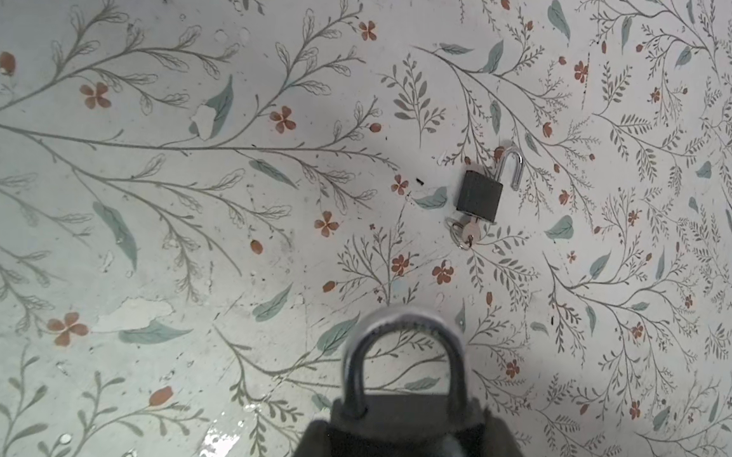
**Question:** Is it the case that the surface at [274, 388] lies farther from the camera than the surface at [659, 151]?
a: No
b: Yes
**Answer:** a

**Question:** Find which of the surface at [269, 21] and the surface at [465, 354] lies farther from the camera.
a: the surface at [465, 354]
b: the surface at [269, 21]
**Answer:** b

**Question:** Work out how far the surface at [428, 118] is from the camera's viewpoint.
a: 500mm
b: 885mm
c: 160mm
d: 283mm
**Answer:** d

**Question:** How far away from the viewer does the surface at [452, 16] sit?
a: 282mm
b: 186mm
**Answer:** a

